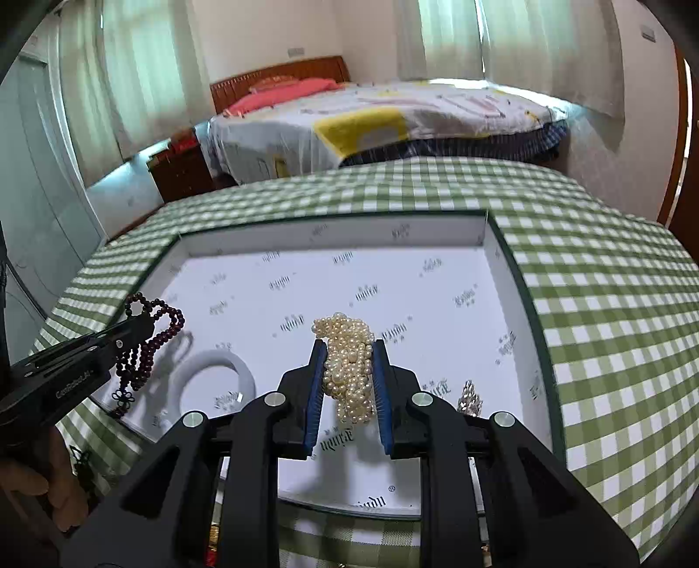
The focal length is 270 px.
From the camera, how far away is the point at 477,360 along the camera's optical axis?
5.77 inches

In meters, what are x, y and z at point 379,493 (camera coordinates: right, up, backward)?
(0.014, -0.104, -0.101)

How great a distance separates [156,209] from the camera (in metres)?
1.968

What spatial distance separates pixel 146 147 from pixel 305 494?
2.537 metres

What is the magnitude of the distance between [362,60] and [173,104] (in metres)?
1.768

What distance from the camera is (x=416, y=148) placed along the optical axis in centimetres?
56.8

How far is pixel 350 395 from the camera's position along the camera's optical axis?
0.366 feet

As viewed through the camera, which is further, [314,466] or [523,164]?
[523,164]

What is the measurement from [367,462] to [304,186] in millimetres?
386

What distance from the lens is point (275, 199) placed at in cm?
37.0

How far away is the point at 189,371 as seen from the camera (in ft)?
0.537

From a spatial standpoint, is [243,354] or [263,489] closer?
[263,489]

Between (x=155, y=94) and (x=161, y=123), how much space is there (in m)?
0.299

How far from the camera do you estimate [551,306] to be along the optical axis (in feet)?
0.535

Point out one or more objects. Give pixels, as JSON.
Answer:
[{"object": "white ring", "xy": [218, 375]}]

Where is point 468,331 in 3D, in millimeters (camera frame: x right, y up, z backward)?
(78, -33, -162)

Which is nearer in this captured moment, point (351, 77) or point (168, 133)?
point (168, 133)

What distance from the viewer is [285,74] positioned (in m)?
1.928
